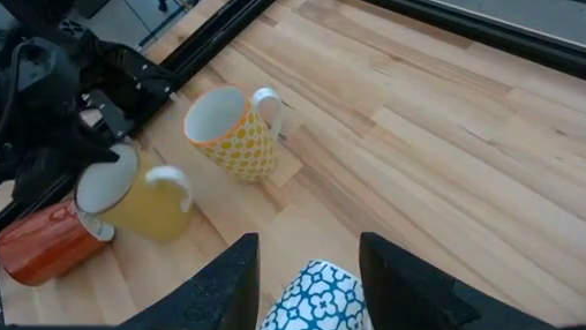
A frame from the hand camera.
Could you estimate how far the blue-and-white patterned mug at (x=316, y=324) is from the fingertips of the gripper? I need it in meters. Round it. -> 0.20
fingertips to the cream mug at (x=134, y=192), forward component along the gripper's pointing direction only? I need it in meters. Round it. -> 0.28
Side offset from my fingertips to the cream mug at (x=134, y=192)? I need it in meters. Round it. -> left 0.17
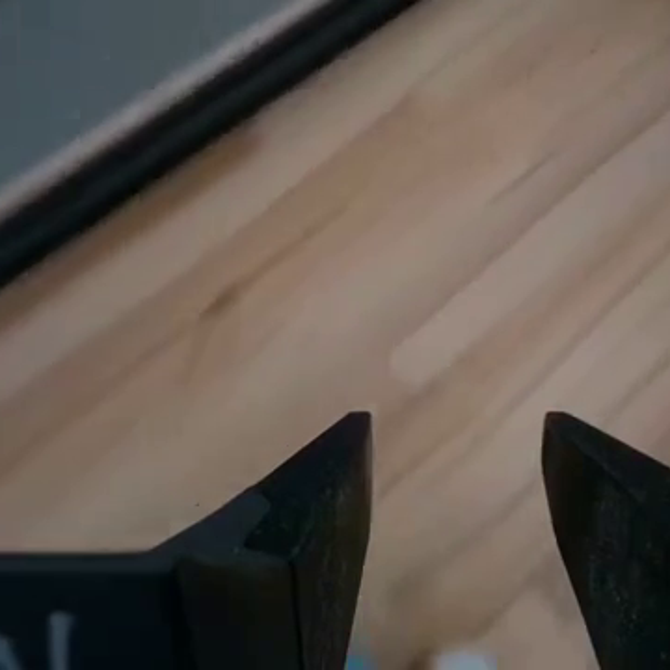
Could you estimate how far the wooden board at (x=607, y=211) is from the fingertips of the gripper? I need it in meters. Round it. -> 0.23
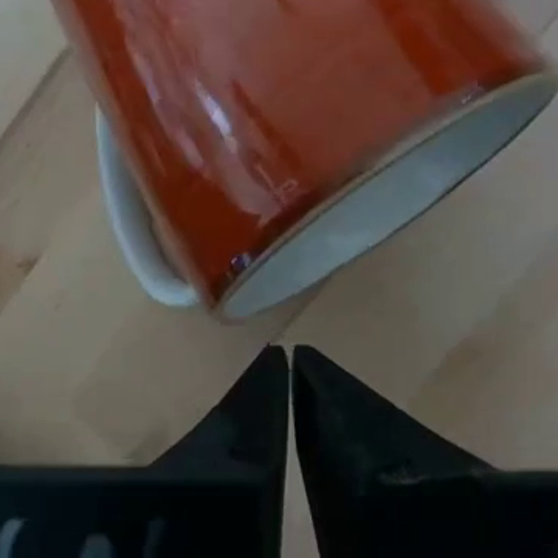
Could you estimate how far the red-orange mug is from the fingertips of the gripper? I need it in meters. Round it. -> 0.06
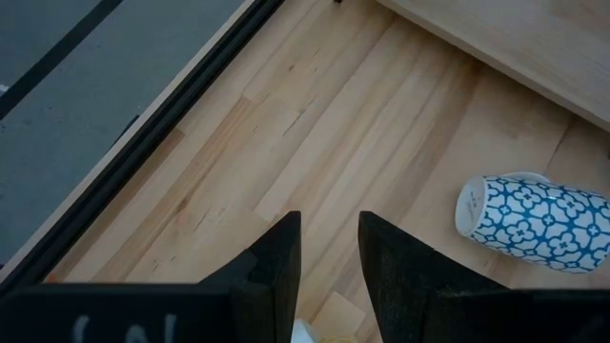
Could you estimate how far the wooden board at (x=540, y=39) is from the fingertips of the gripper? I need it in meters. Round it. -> 0.40
